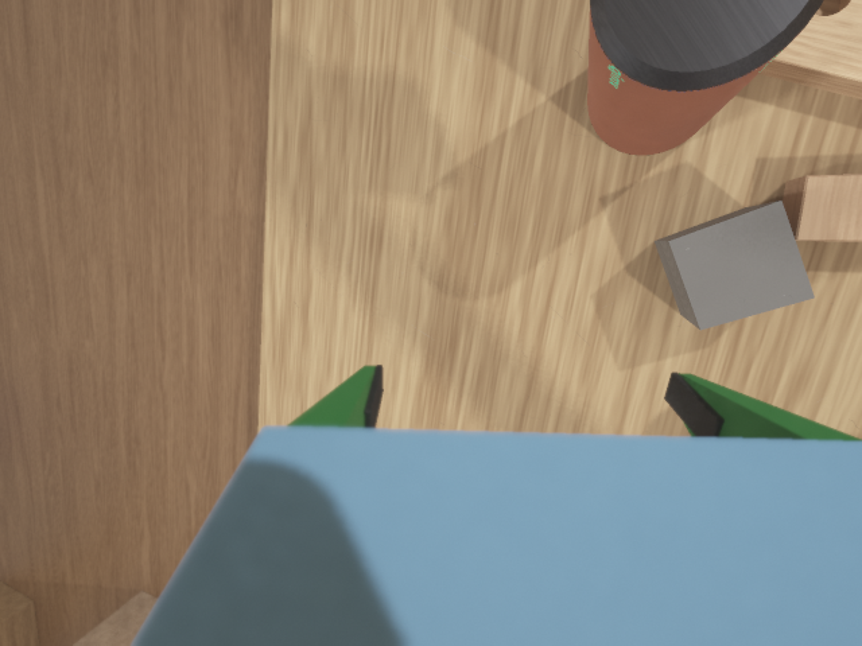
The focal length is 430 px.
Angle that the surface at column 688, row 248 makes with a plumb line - 90 degrees
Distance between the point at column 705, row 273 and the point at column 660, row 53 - 11 cm
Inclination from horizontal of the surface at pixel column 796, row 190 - 90 degrees
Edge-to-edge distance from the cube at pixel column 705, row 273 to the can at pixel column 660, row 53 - 4 cm
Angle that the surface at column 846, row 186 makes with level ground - 0 degrees
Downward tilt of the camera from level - 68 degrees
